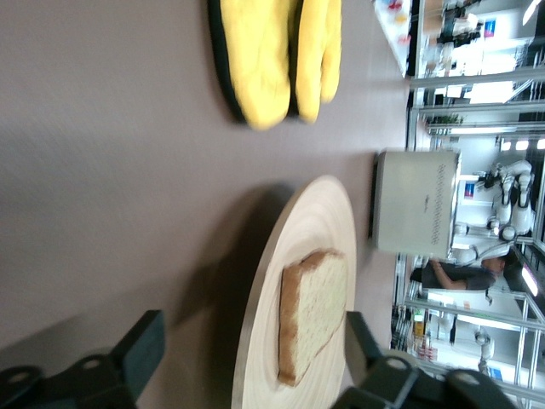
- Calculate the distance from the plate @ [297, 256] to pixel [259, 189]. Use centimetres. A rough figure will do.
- 8 cm
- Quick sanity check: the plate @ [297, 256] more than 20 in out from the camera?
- no
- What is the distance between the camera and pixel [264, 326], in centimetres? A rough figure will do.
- 26 cm
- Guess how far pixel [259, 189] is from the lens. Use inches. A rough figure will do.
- 11 in
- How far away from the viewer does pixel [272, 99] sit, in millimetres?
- 254 mm
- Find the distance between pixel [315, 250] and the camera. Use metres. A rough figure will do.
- 0.35 m
